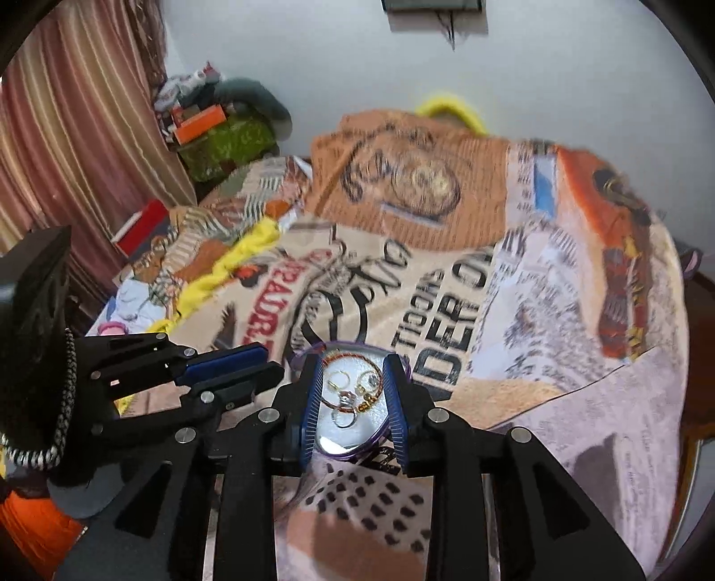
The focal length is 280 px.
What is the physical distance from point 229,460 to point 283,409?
0.028 m

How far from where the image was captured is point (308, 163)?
2.729 feet

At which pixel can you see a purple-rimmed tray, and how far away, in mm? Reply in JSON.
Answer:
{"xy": [357, 450], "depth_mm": 182}

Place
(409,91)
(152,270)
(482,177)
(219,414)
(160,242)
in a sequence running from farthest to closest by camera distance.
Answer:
(409,91), (160,242), (152,270), (482,177), (219,414)

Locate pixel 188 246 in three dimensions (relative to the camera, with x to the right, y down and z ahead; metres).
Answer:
(-0.484, -0.151, 0.731)

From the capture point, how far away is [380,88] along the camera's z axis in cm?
102.3

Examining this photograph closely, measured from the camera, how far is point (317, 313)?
0.292m

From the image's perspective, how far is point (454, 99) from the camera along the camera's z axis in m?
0.918

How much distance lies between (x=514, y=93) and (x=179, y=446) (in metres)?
1.341

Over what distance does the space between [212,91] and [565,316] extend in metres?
1.621

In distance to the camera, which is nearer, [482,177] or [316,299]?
[316,299]

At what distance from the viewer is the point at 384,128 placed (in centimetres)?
47.0

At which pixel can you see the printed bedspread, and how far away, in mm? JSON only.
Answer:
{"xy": [513, 313], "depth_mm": 241}

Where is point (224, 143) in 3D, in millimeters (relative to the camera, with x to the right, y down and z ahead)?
(-657, -807, 1195)

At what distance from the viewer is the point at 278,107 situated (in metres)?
1.246

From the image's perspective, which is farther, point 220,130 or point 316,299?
point 220,130

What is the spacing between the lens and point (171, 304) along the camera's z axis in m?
0.614

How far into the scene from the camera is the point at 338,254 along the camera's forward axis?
439mm

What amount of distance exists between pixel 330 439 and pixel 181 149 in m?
1.691

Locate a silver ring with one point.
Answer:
(344, 418)

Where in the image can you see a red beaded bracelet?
(352, 355)

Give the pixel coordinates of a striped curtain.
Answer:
(67, 156)
